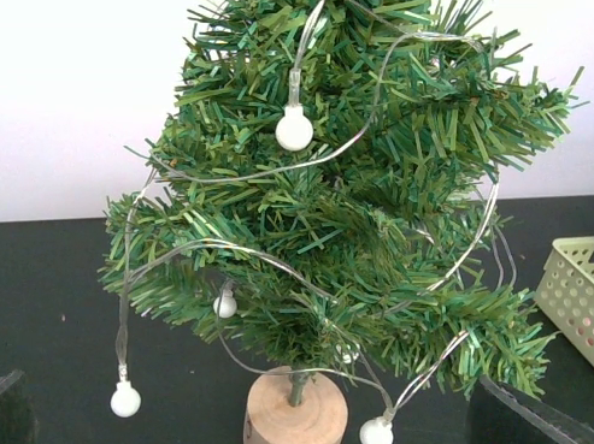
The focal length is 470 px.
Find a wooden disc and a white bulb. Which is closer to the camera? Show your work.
Wooden disc: pixel (292, 443), depth ≈ 35.3 cm
White bulb: pixel (294, 128), depth ≈ 19.0 cm
Compare the depths: 19.0 < 35.3
Closer to the camera: white bulb
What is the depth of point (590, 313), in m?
0.49
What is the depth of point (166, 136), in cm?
19.7
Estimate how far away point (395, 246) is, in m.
0.17
